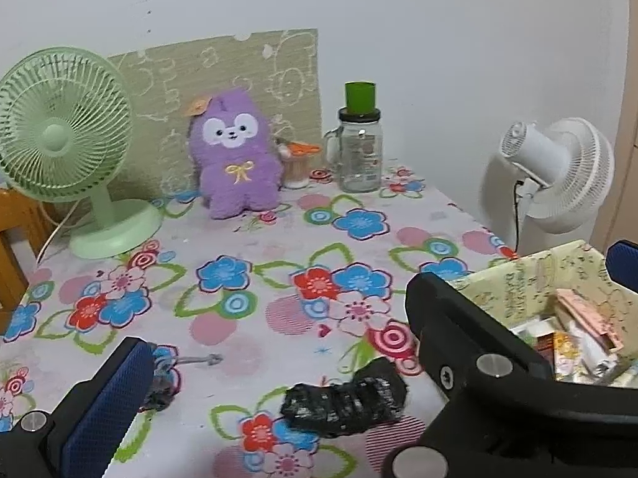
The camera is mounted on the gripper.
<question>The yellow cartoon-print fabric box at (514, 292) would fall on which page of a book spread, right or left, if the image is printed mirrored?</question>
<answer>left</answer>
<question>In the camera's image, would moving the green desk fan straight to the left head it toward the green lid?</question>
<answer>no</answer>
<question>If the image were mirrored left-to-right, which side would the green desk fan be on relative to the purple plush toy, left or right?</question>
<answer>right</answer>
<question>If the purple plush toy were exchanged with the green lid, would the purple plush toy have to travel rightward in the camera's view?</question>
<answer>yes</answer>
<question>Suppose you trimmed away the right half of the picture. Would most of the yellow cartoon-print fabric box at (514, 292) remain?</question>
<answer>no</answer>
